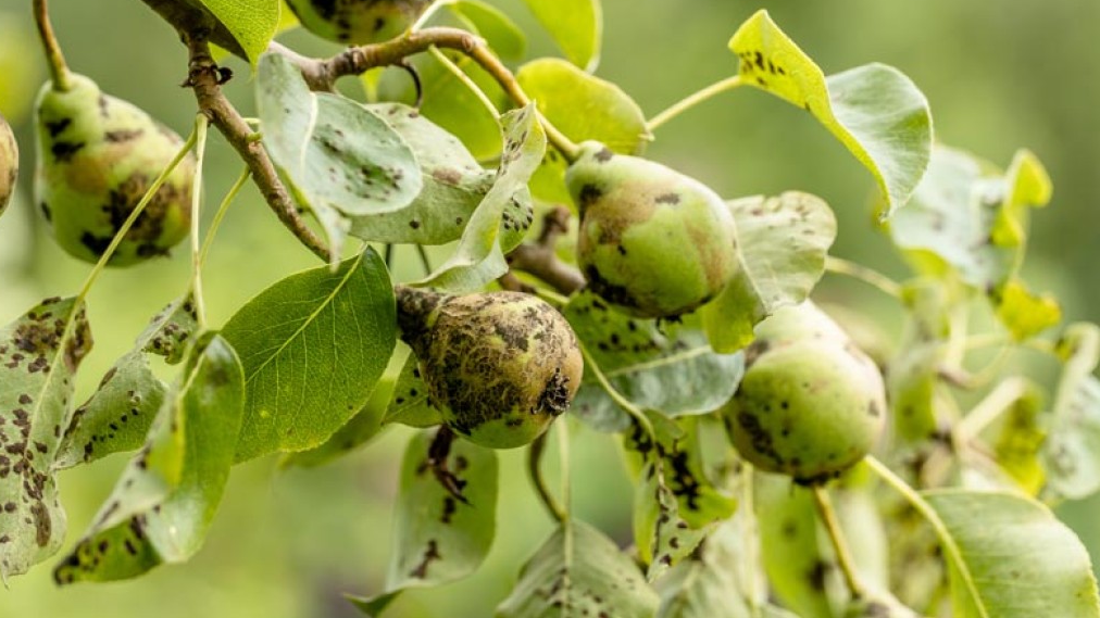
how far the pear stem at pixel (45, 20) from the green leaf at pixel (10, 433)
Answer: 9.4 cm.
Which is the more distant of the tree branch at pixel (246, 144) and the small unripe pear at pixel (108, 175)?
Answer: The small unripe pear.
Tell me how wide the small unripe pear at pixel (108, 175) is.
Answer: 3.5 cm.
What's the tree branch at pixel (246, 144)'s width?
Answer: 0.5 cm.
